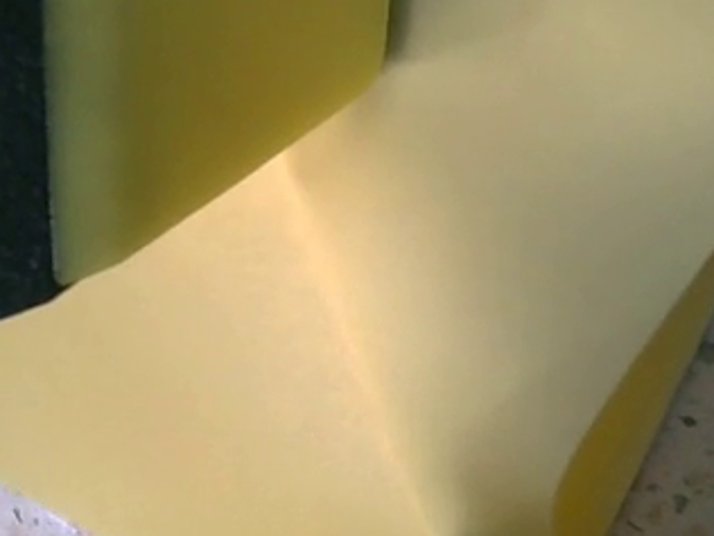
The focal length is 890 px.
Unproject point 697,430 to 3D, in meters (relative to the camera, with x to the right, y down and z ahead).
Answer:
(0.031, 0.015, 0.078)

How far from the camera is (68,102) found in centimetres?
5.5

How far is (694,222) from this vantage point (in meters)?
0.074

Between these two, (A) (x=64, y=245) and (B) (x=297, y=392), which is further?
(B) (x=297, y=392)

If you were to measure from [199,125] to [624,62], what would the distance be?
0.121ft

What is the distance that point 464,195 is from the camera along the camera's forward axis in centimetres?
8.7

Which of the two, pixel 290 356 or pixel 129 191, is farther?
pixel 290 356

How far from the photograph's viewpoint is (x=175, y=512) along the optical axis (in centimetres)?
11.8

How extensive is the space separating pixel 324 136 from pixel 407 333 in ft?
0.075

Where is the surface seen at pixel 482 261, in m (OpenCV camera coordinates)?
(0.012, -0.001, 0.087)

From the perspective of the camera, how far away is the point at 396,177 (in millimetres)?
91

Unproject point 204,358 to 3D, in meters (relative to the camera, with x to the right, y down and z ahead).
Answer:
(-0.018, 0.011, 0.108)

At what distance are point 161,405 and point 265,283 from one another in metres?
0.024

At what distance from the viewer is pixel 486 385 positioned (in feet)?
0.282

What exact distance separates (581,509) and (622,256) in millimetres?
27

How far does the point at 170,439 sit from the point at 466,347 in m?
0.046

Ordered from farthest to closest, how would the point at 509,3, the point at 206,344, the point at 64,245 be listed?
the point at 206,344 → the point at 509,3 → the point at 64,245

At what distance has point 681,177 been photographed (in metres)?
0.074

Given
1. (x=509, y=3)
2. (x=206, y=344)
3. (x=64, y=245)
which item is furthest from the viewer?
(x=206, y=344)

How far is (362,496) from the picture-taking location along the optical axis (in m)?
0.098

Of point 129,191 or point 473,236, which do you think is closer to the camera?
point 129,191

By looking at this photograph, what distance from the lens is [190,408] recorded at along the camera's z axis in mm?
111

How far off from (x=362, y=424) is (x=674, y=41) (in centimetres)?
5.0
